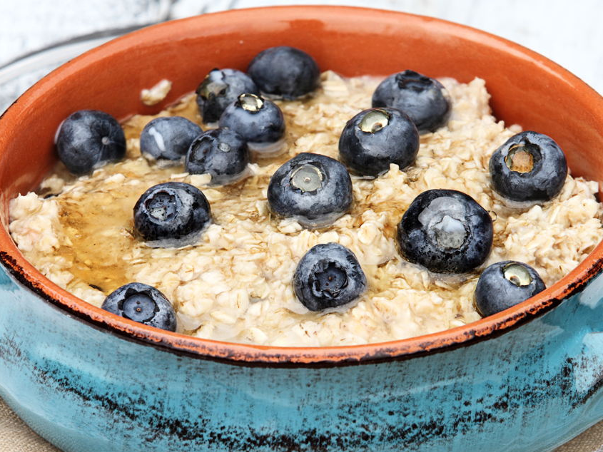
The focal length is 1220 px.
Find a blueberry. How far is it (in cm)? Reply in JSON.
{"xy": [445, 232], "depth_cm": 20.5}
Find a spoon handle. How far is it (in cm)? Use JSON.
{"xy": [43, 59], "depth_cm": 33.7}
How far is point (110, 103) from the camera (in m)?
0.253
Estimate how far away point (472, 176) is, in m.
0.227
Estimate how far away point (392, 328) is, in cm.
19.8
